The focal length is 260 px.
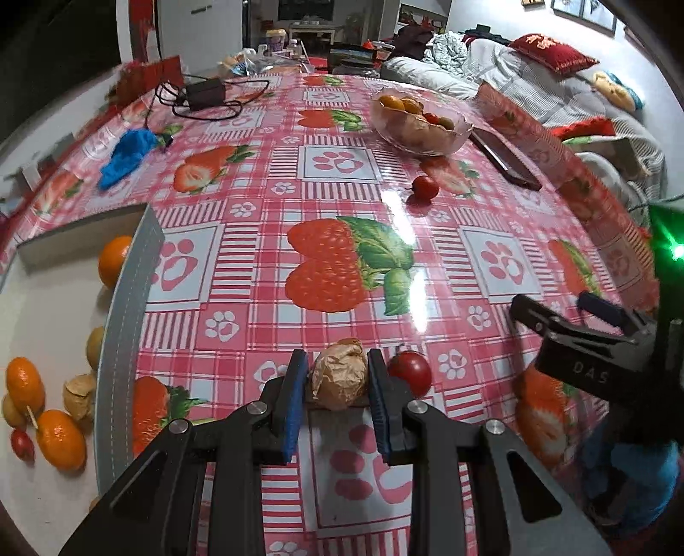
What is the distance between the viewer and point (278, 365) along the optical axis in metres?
0.12

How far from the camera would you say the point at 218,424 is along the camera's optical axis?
0.228 feet

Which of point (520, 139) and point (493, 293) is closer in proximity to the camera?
point (493, 293)

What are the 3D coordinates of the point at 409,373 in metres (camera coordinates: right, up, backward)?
(0.032, -0.036, -0.109)

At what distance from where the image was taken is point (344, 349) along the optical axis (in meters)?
0.10

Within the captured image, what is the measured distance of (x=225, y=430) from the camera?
2.50 inches

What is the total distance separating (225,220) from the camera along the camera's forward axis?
6.82 inches

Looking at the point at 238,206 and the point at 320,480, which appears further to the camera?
the point at 238,206

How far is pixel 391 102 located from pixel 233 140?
18.1cm

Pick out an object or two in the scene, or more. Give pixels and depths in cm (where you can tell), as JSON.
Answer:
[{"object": "red cherry tomato", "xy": [410, 372], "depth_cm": 10.9}, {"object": "white tray", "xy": [46, 324]}, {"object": "papery brown husk fruit", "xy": [339, 378], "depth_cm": 9.4}, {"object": "phone", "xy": [505, 160], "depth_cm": 27.9}, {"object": "blue cloth", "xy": [128, 155]}]

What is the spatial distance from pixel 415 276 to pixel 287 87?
45.4 cm

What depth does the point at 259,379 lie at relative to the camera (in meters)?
0.12

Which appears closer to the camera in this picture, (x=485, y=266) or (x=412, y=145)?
(x=485, y=266)

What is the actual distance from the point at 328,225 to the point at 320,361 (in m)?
0.11

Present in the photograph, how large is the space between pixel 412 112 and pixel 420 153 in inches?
2.43

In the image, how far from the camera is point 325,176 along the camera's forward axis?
0.21m

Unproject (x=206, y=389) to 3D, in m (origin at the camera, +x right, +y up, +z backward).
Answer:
(-0.065, -0.049, -0.114)

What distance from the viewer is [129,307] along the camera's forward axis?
0.11 meters
